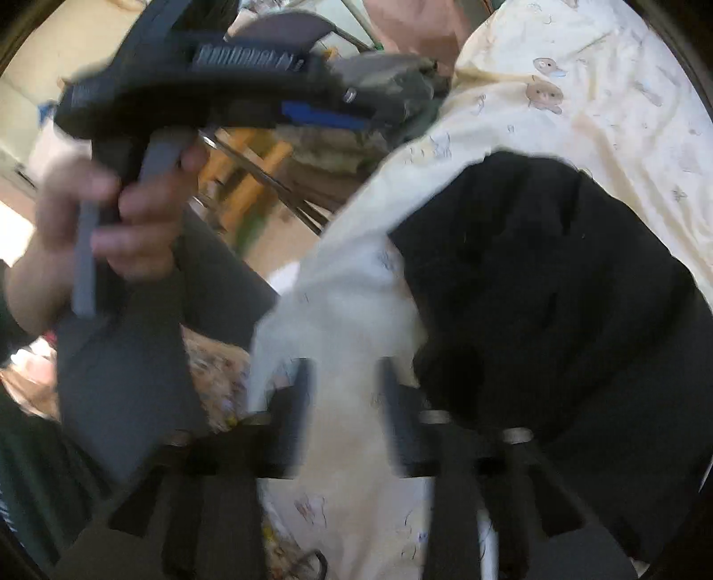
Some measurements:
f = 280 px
### Is the point at (415, 326) at less than 50 cm from the camera? Reply YES or NO.
YES

### i need the depth for the point at (440, 495)
Answer in centimetres. Number only.
5.0

### Find the distance between the point at (306, 457) and the camera. Answer in centimetres. Number only.
20.3

### Report the depth value at the point at (329, 296). Answer in centimetres. Number only.
24.8

### Checking: how far is the point at (518, 143) from my camera right now? Answer in centimetres. Number only.
18.9

